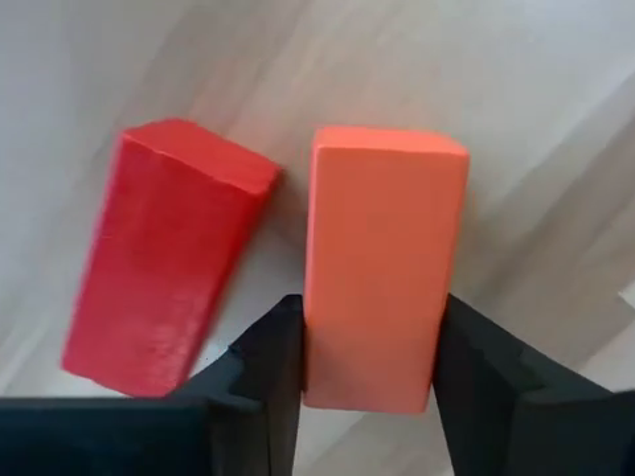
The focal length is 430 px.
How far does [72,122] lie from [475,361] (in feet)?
0.336

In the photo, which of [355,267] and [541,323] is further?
[541,323]

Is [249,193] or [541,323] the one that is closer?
[249,193]

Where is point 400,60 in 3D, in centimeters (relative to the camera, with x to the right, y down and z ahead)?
(1.8, -3.8, 9.2)

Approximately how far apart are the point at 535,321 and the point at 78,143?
124 mm

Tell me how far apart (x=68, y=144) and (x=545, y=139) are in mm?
112

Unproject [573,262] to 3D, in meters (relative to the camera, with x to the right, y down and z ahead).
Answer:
(0.064, 0.006, 0.106)

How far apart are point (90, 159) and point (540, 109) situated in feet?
0.346

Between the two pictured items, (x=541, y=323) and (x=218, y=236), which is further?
(x=541, y=323)

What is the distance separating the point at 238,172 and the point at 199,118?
0.94 inches

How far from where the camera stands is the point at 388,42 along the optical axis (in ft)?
0.299

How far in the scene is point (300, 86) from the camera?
0.095 metres

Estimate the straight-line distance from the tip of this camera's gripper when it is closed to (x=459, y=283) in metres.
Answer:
0.025

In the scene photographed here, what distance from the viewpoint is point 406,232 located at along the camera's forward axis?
3.14 inches

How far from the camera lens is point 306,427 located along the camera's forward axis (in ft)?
0.424

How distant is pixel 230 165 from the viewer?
0.087 m

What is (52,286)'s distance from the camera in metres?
0.117

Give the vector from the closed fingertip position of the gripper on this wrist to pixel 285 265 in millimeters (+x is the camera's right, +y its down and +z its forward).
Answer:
(-21, -13, 2)

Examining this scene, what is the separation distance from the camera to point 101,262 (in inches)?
3.36

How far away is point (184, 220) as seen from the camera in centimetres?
8.1

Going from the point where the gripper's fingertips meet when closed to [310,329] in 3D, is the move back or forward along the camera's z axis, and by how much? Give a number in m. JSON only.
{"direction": "back", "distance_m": 0.021}

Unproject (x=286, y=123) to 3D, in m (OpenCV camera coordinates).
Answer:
(-0.007, -0.026, 0.098)

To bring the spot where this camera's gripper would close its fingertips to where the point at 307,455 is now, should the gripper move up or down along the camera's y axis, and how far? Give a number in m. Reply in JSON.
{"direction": "down", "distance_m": 0.048}

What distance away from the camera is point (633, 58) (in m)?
0.089

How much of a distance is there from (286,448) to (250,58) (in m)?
0.080
